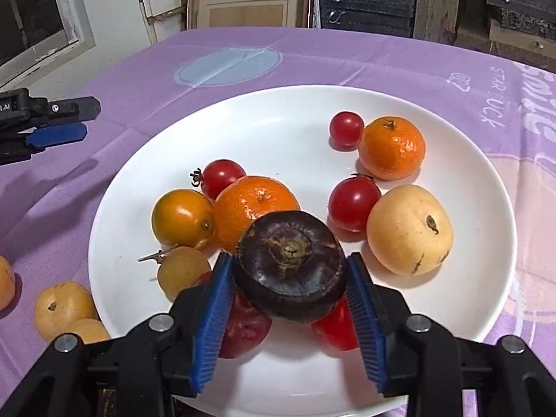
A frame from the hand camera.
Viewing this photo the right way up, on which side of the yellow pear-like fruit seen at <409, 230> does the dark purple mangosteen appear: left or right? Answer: left
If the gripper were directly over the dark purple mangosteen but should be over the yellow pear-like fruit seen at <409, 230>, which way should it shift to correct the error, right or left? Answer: right
